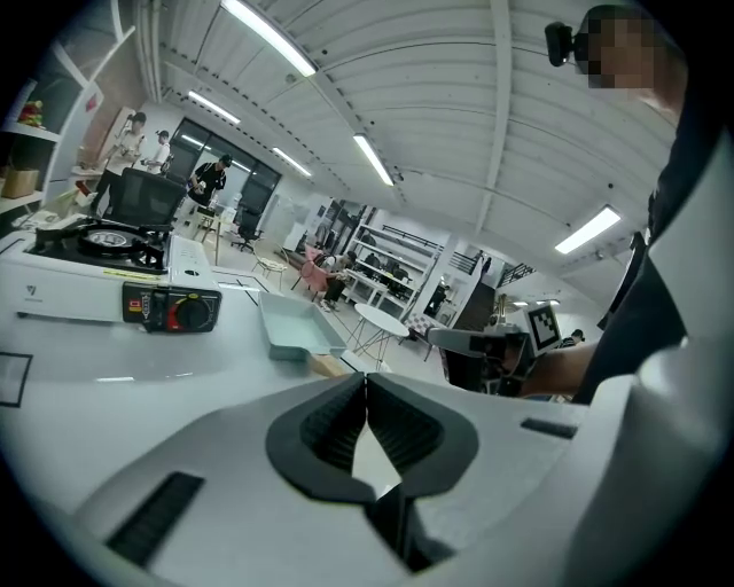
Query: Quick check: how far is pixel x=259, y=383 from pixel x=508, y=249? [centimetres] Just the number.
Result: 421
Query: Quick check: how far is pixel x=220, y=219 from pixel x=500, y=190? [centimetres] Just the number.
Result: 389
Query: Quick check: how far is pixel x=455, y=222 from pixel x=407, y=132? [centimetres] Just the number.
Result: 222
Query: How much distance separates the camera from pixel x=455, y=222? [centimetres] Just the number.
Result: 341
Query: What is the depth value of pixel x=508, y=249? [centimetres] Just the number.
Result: 292
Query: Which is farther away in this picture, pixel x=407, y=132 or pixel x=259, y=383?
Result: pixel x=407, y=132
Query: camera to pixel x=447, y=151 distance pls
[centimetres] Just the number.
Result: 183
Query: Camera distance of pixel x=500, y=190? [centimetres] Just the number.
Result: 184
